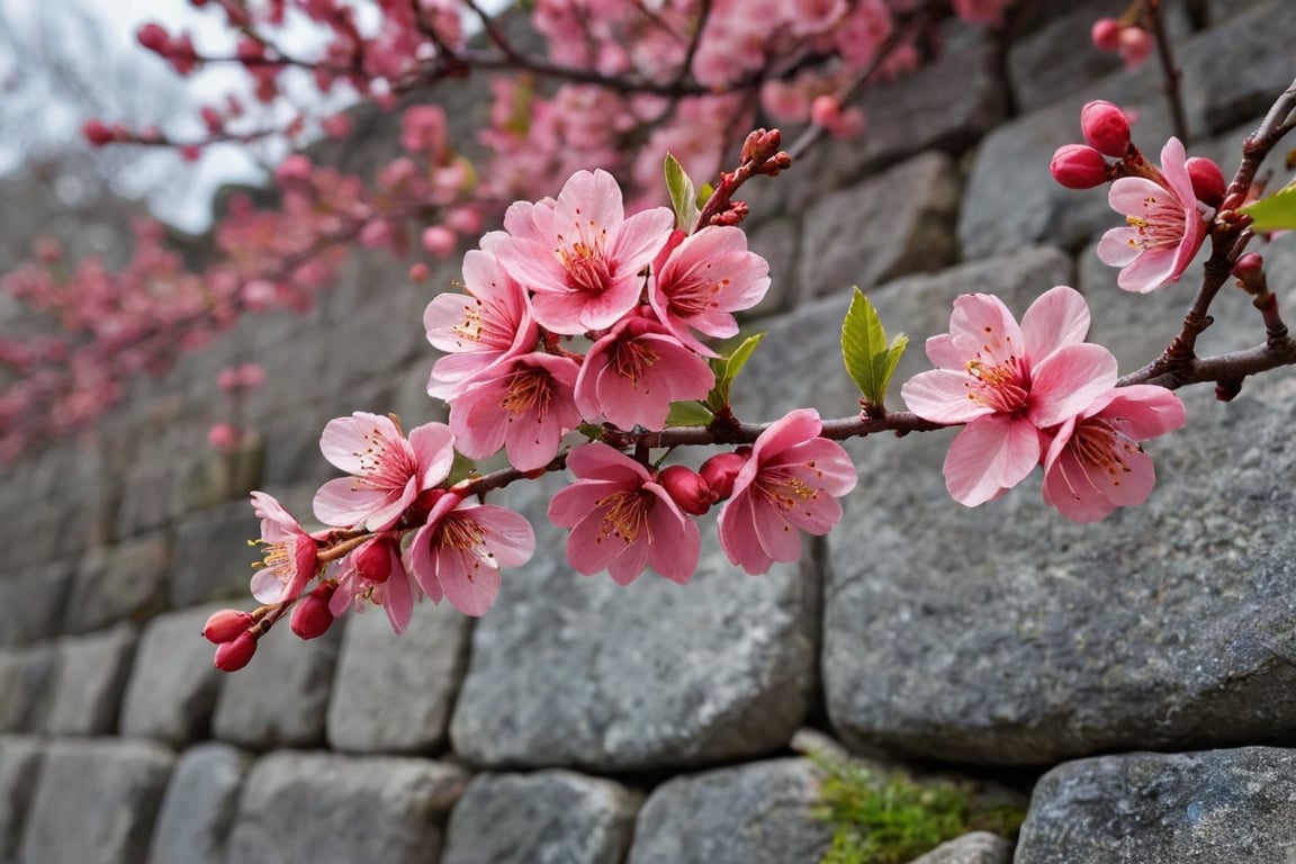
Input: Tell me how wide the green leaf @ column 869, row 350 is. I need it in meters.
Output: 0.012 m.
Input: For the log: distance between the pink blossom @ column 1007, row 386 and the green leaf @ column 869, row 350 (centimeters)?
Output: 2.5 cm.
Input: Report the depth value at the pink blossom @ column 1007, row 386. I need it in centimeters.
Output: 21.1 cm.
